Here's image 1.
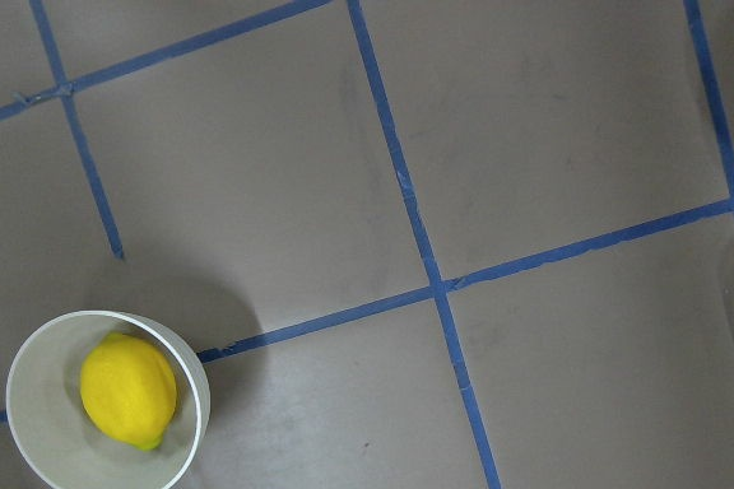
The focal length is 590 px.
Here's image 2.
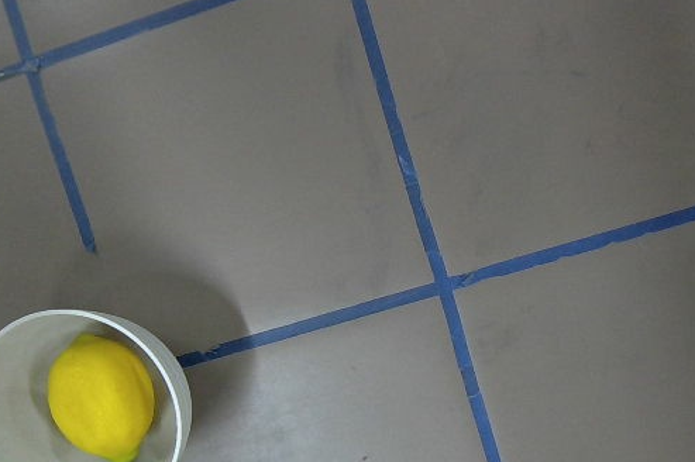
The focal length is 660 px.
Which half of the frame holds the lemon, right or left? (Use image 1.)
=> left
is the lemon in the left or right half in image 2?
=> left
